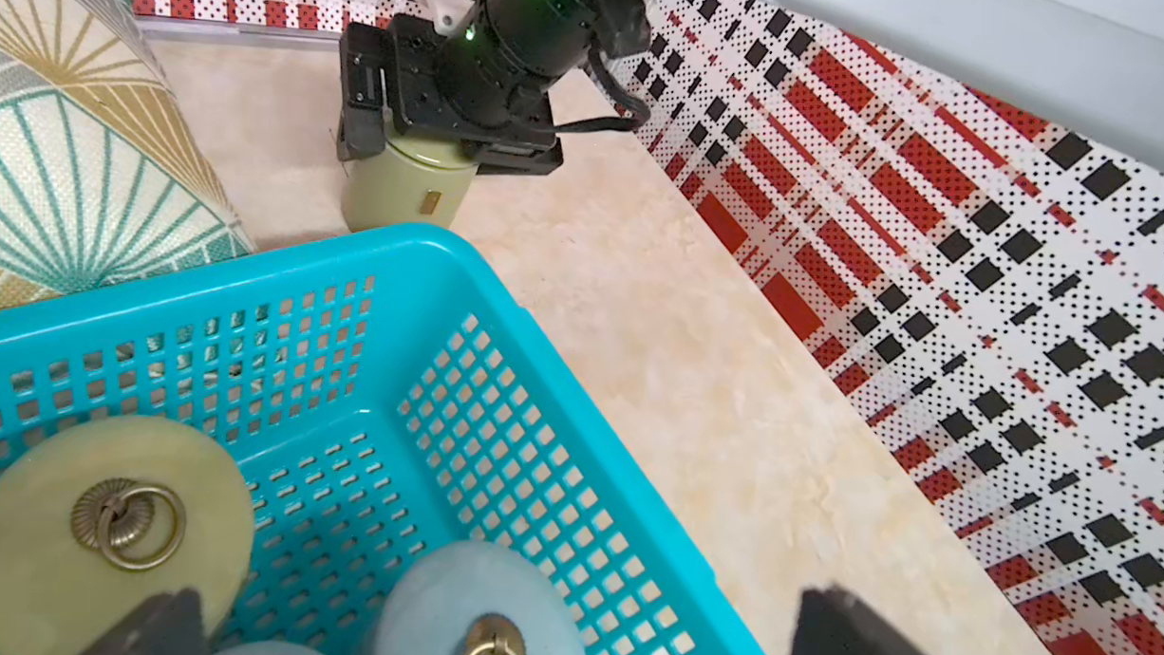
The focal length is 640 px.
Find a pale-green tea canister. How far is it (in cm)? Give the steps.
Location: (407, 183)
Edges: (344, 184), (474, 179)
Apparent size = sqrt((474 - 344)**2 + (184 - 179)**2) = 130 px
True size ~ 8.9 cm
Distance from the camera = focal length * true size / apparent size = 640 * 8.9 / 130 = 43.8 cm
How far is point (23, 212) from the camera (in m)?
0.214
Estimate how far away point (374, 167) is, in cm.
40.4
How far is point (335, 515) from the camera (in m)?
0.320
